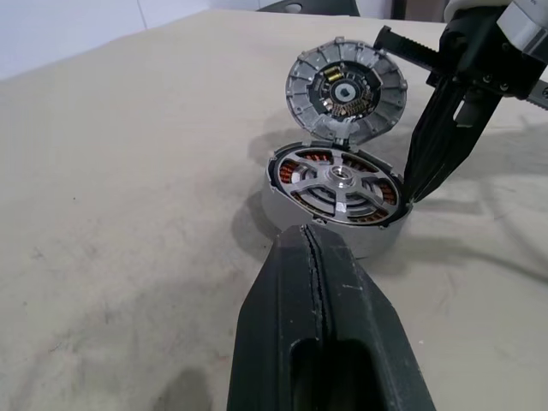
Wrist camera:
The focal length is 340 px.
Measured across, the lid comes to 76 mm.
